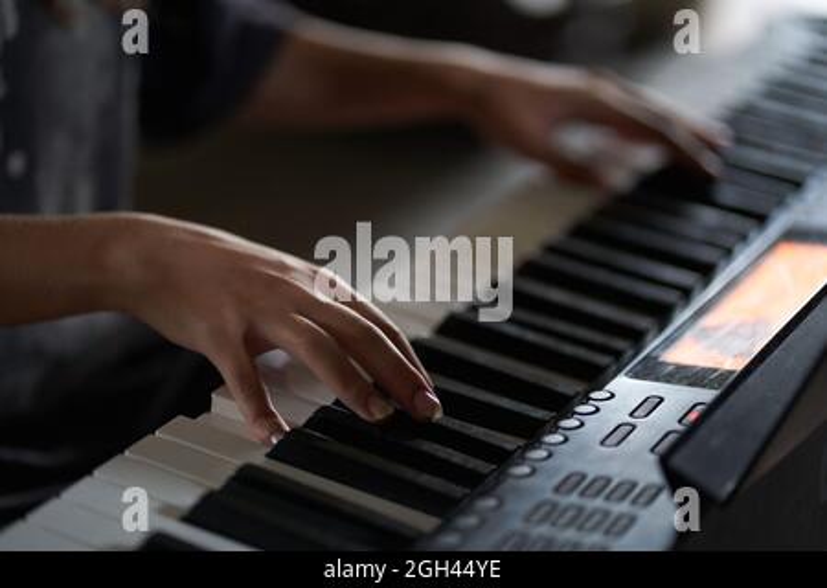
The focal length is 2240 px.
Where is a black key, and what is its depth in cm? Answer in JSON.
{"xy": [366, 473], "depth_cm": 97.0}
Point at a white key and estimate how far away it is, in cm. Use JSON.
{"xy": [309, 480], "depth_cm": 96.6}
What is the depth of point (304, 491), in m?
0.956
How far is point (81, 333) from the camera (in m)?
1.240
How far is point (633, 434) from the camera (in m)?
0.982
